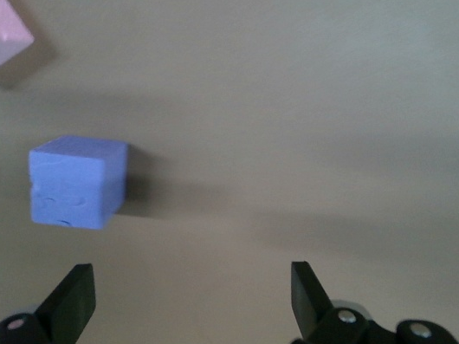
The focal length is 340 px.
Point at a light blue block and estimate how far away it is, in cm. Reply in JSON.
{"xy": [76, 172], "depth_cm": 24.7}
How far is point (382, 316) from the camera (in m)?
0.330
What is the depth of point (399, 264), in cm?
32.4
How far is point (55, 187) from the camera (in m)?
0.251
